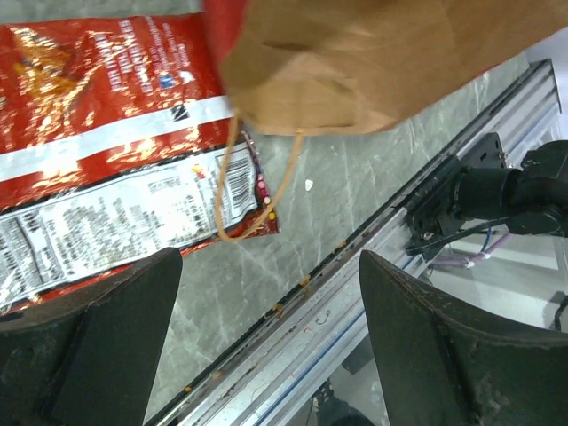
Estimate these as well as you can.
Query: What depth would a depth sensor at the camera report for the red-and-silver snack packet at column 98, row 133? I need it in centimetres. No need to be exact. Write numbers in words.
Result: twenty-one centimetres
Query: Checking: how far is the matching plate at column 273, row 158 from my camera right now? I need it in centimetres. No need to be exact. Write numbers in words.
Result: no matching plate in this image
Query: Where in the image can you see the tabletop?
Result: column 355, row 204
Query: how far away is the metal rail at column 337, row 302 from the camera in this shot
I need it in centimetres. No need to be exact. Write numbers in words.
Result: thirty-six centimetres
